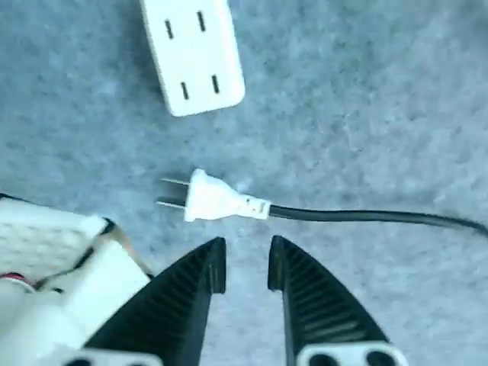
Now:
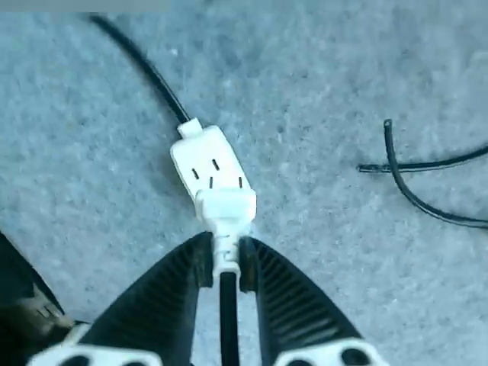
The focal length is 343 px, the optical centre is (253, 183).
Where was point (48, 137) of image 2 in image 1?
out of view
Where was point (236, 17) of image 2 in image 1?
out of view
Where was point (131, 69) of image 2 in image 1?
out of view
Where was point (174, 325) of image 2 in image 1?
on the gripper
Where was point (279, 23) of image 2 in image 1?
out of view
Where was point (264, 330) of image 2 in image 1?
on the gripper
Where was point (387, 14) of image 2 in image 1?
out of view
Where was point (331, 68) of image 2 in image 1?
out of view
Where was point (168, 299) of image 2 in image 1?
on the gripper
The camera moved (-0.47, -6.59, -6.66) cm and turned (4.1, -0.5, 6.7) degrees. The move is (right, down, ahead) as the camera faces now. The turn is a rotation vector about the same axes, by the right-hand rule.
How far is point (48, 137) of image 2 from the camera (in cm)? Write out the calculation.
Match in image 1: out of view, so can't triangulate
Depth ≈ 19.0 cm
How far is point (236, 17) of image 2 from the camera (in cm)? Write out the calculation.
Match in image 1: out of view, so can't triangulate
Depth ≈ 17.1 cm
